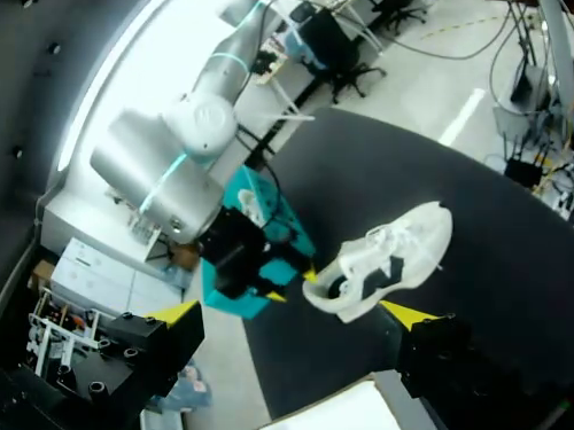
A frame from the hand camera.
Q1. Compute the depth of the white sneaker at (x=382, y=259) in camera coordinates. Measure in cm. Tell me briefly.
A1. 35.0 cm.

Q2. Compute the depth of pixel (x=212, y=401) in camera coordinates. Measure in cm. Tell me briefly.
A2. 166.7 cm.

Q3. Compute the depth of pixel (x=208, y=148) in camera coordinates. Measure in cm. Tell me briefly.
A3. 33.2 cm.

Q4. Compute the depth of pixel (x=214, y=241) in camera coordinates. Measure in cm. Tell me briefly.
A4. 30.4 cm.

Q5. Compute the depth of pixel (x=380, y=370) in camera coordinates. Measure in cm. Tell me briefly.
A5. 33.1 cm.

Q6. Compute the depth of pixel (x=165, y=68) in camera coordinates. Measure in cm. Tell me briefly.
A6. 237.0 cm.

